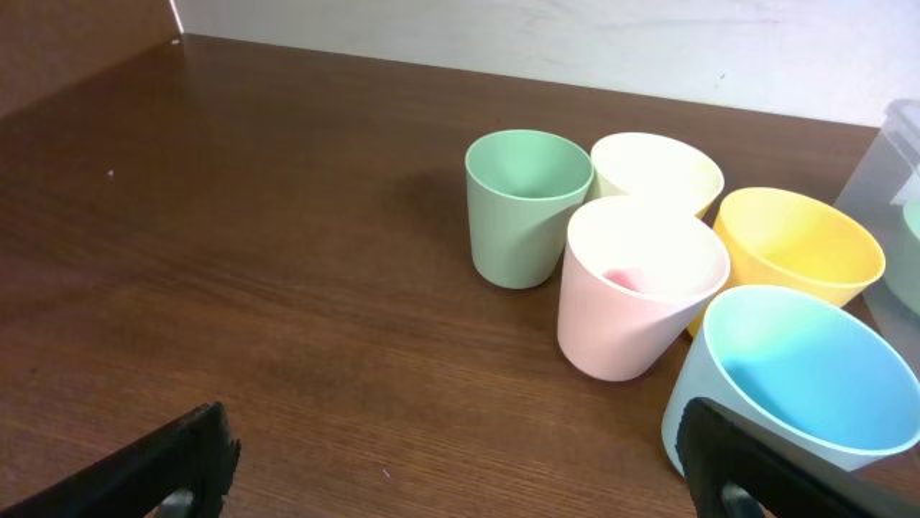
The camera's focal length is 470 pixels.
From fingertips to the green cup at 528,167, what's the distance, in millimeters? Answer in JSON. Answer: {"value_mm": 241}
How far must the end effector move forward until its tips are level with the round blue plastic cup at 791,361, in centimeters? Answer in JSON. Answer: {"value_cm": 10.6}
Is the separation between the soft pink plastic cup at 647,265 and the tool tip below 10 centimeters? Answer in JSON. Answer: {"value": false}
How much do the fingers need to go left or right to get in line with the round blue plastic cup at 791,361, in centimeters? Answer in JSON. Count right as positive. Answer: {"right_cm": 15.7}
